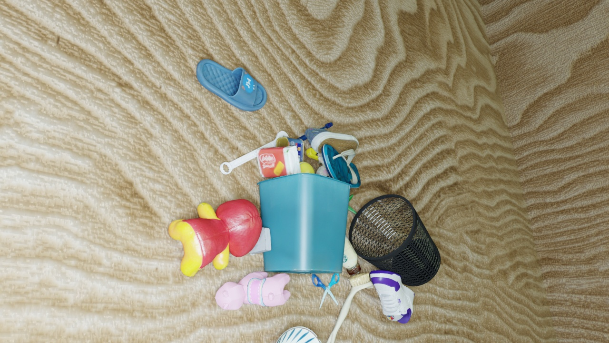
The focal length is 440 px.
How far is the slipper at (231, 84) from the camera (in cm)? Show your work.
Edges: (199, 62), (265, 104)
True size parallel to the image plane ≈ 20.0 cm
Size in the image = √((265 - 199)² + (104 - 62)²) = 78 px
Depth = focal length · true size / size in the image = 440 · 20.0 / 78 = 112.8 cm
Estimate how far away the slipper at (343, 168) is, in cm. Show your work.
Edges: (324, 144), (358, 187)
True size parallel to the image plane ≈ 16.4 cm
Size in the image = √((358 - 324)² + (187 - 144)²) = 55 px
Depth = focal length · true size / size in the image = 440 · 16.4 / 55 = 131.2 cm
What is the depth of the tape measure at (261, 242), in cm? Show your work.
Edges: (267, 227), (253, 254)
True size parallel to the image plane ≈ 7.1 cm
Size in the image = √((267 - 253)² + (254 - 227)²) = 30 px
Depth = focal length · true size / size in the image = 440 · 7.1 / 30 = 104.1 cm
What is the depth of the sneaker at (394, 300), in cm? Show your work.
Edges: (385, 270), (405, 323)
True size parallel to the image plane ≈ 16.9 cm
Size in the image = √((405 - 385)² + (323 - 270)²) = 57 px
Depth = focal length · true size / size in the image = 440 · 16.9 / 57 = 130.5 cm
